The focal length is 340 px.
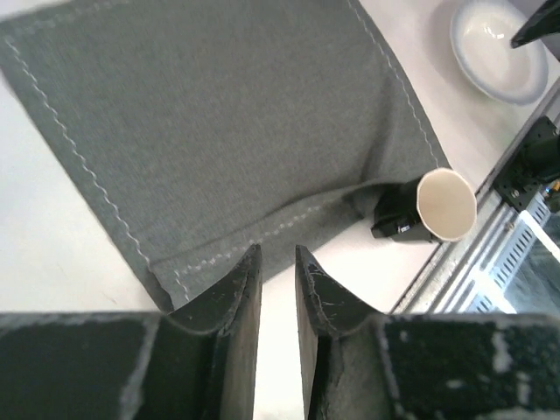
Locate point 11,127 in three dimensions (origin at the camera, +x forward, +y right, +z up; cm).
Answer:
(36.5, -29.4, 9.0)

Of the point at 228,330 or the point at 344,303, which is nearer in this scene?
the point at 228,330

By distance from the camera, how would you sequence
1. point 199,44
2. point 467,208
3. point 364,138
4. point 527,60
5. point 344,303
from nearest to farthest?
1. point 344,303
2. point 467,208
3. point 199,44
4. point 364,138
5. point 527,60

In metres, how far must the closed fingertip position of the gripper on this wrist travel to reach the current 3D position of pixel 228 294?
0.060

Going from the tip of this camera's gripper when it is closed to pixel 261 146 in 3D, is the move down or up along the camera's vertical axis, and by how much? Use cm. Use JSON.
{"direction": "up", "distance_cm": 10.2}

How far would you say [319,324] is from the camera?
0.067 metres

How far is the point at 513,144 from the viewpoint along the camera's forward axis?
58.8 centimetres

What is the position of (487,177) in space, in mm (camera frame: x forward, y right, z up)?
(558, 339, 55)

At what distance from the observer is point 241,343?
0.071 m

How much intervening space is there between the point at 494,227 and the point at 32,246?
62.9cm

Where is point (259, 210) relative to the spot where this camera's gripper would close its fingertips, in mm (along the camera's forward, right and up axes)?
(281, -27, 19)

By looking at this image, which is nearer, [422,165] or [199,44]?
[199,44]

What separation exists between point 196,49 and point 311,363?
0.463m

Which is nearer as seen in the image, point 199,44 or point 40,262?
point 40,262

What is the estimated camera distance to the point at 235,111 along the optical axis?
445mm

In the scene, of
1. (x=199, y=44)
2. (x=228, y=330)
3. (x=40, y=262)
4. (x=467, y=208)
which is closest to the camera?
(x=228, y=330)

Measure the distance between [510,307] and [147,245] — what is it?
53.3 centimetres

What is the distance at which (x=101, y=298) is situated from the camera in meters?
0.360

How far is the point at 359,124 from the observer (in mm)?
499

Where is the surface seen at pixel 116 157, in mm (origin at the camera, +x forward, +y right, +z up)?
(391, -191, 61)

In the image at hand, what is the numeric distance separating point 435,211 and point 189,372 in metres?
0.426

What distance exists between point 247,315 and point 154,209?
0.341m

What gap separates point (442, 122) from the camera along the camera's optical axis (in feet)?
1.802

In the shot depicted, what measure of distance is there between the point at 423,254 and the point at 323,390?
1.551 ft

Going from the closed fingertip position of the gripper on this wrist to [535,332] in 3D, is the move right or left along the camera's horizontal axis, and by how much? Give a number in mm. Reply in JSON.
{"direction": "right", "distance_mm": 27}

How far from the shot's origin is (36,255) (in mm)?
350

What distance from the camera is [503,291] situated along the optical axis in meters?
0.521
